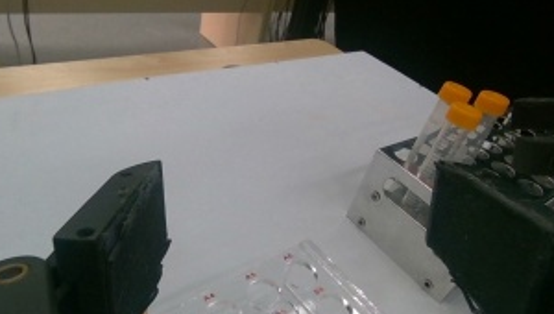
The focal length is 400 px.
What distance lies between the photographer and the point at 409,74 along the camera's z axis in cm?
136.8

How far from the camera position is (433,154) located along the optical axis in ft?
0.956

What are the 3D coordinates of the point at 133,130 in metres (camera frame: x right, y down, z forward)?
(-0.138, -0.026, 0.380)

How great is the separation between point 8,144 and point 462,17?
1.200 m

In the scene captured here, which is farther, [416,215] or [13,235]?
[416,215]

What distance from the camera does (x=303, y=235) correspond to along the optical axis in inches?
12.56

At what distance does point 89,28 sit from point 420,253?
2.250 meters

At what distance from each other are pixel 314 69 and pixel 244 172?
0.934 feet

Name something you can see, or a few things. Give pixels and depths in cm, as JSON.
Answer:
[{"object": "metal rack", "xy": [405, 200], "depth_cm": 30.8}]

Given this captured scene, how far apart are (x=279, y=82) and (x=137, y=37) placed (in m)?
1.870

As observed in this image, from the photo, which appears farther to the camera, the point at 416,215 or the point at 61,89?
the point at 61,89

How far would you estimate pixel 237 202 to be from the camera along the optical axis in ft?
1.092

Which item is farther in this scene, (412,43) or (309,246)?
(412,43)

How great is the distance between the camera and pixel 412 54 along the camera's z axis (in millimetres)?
1338

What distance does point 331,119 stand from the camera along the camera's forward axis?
48.8cm

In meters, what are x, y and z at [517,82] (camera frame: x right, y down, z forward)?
(0.626, -0.193, 1.084)

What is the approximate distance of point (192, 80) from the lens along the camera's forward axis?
0.486 metres

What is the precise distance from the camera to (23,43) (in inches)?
55.74
